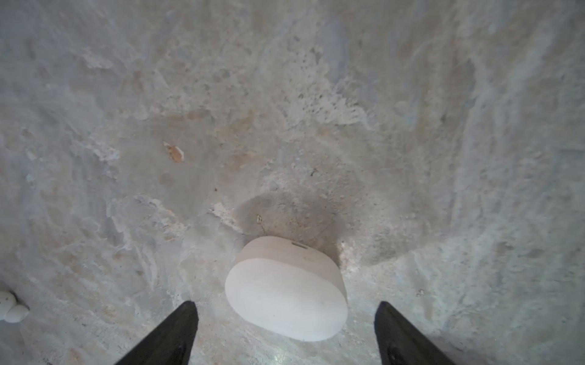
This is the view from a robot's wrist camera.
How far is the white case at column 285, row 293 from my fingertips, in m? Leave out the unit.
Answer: 0.010
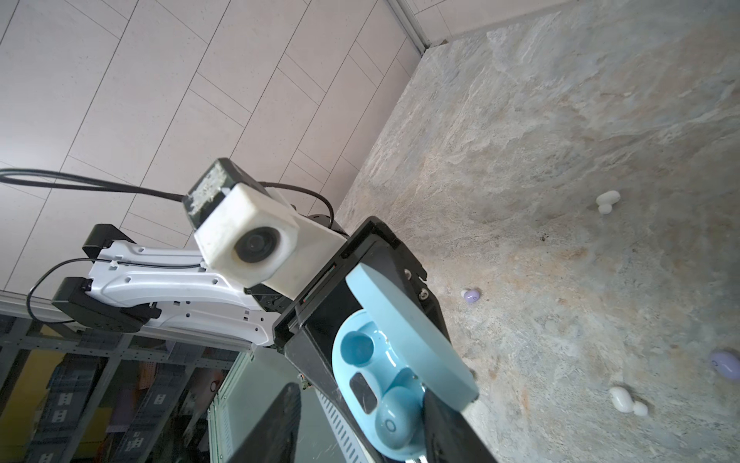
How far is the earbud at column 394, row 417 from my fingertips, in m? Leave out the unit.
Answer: 0.016
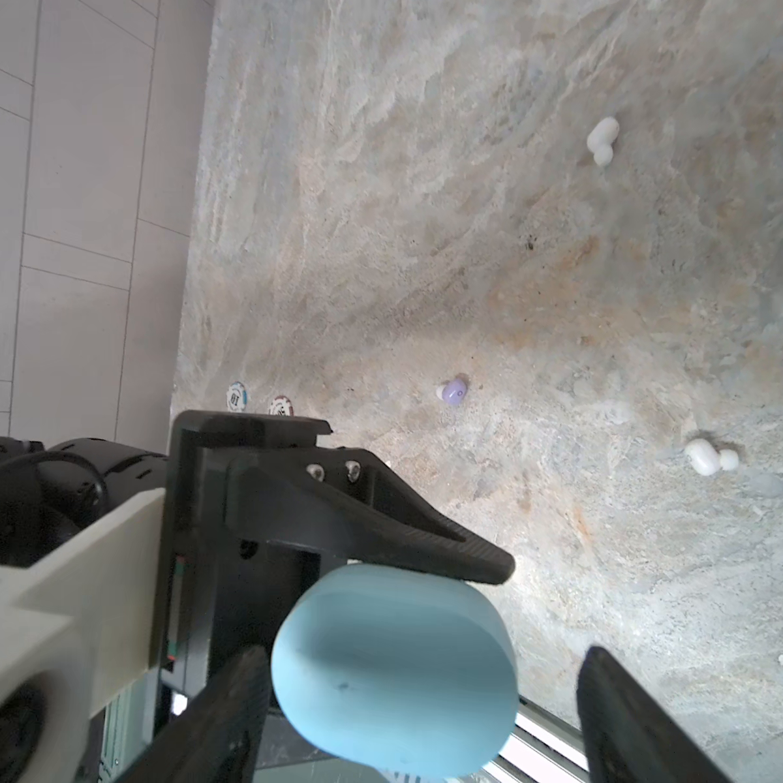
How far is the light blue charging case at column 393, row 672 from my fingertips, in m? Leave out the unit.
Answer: 0.013
